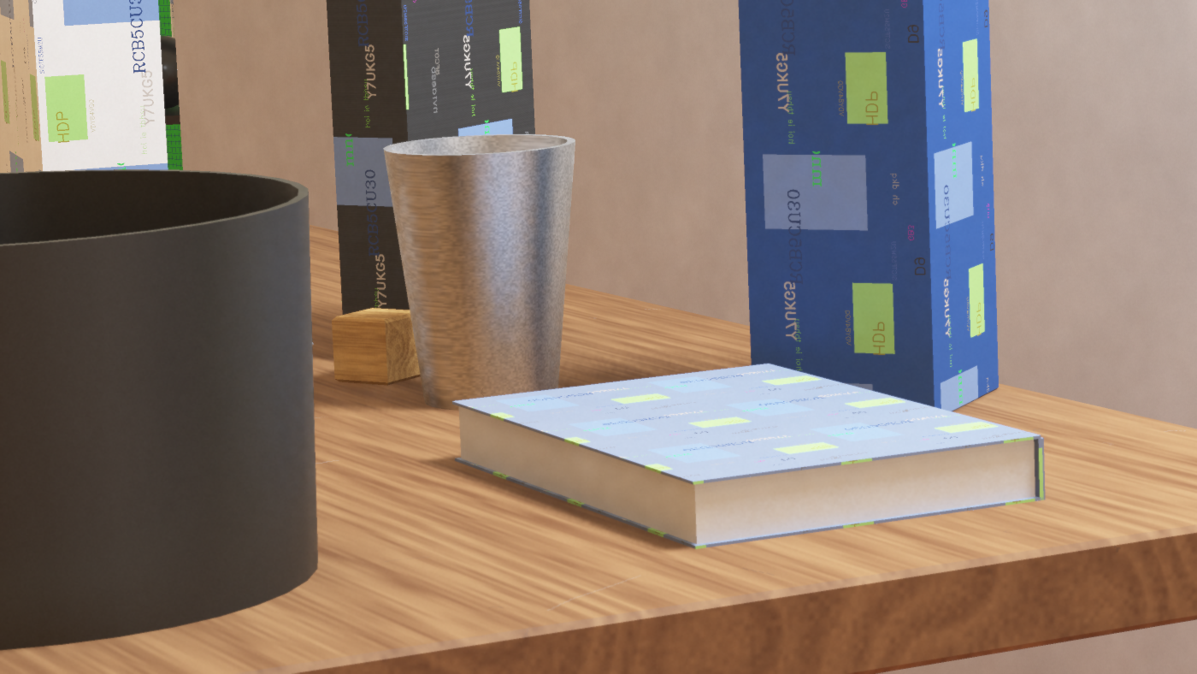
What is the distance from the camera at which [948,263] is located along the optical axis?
1.401 m

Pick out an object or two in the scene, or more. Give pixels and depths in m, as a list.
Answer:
- cup [484, 259]: 1.440 m
- book [748, 453]: 1.228 m

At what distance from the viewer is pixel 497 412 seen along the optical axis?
1324mm

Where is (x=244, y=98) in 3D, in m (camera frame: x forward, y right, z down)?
(2.875, -0.263, -0.177)

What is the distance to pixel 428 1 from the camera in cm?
156.3

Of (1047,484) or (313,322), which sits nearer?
(1047,484)

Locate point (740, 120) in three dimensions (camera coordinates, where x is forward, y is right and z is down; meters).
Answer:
(2.205, 0.081, -0.124)

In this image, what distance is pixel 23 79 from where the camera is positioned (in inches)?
75.99

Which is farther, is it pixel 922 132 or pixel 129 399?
pixel 922 132

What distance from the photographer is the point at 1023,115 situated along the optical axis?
194.4 cm

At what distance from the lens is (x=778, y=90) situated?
4.586ft

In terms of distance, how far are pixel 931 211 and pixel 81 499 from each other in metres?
0.405

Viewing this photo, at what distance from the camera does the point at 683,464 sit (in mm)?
1215

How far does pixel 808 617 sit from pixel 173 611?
0.185 meters

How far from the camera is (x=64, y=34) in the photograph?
1.885 m

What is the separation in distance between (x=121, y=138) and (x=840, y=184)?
60.1cm

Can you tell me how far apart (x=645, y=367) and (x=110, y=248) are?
0.483m

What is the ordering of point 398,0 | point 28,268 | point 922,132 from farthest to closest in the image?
point 398,0, point 922,132, point 28,268
